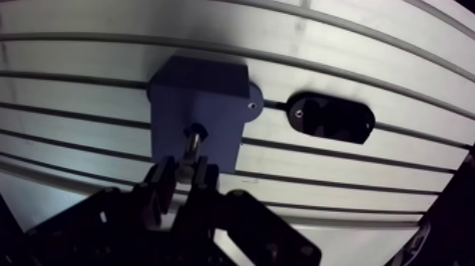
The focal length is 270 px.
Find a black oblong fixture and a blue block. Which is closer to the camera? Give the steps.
Black oblong fixture: at (333, 119), depth ≈ 26.8 cm
Blue block: at (211, 106), depth ≈ 20.2 cm
Compare the depths: 20.2 < 26.8
Answer: blue block
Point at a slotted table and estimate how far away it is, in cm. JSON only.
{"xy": [85, 92], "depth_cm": 27.1}
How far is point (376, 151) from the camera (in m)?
0.31
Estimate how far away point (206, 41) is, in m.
0.24
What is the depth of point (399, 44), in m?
0.23
